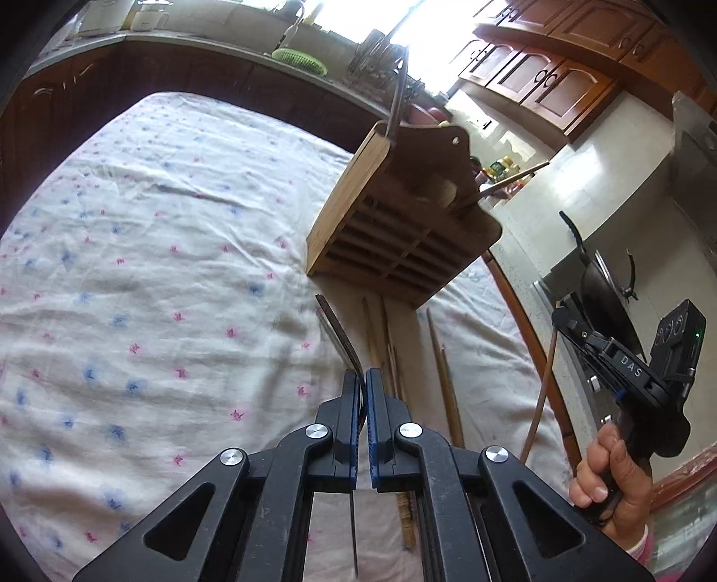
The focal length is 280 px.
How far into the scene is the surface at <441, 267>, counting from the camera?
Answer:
Its depth is about 10.6 in.
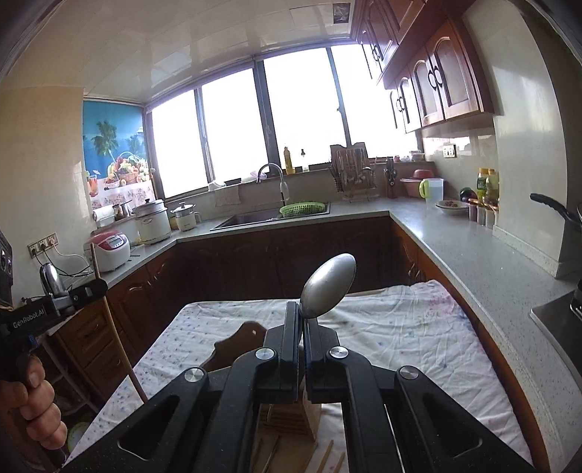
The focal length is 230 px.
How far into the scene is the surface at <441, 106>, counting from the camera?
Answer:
Its depth is about 30.1 in.
